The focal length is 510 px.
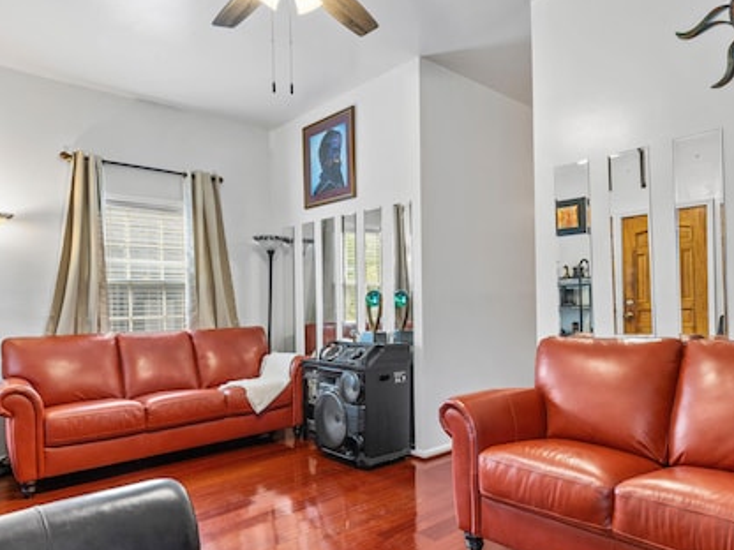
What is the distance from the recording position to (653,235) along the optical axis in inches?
98.1

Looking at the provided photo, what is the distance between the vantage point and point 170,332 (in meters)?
4.37

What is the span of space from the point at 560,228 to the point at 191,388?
3.03 m

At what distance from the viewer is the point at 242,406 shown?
393 centimetres

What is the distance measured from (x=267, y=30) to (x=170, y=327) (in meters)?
2.68

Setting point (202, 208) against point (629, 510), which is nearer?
point (629, 510)

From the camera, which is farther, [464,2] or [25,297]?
[25,297]

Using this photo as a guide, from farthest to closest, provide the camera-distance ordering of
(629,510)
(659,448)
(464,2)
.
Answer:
(464,2), (659,448), (629,510)

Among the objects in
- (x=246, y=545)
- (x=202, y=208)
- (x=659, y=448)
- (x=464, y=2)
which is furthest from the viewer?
(x=202, y=208)

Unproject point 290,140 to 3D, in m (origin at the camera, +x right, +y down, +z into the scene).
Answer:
(-0.75, -1.33, 5.21)

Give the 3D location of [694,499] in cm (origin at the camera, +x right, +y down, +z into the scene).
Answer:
(103, 71, 153)

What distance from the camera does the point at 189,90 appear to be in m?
4.43

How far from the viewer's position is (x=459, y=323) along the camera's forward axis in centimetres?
397

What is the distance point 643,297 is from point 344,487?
6.72 ft

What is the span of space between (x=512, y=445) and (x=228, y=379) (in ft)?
9.28

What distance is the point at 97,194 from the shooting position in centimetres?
428

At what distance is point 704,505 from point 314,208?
3890 mm

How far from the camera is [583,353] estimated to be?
7.87 feet

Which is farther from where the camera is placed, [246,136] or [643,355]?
[246,136]

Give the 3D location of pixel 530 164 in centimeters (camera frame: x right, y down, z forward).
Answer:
(147, -98, 459)

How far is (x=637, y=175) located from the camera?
2576 mm

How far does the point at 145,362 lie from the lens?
13.3 ft

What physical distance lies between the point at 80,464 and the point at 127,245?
1.91 meters
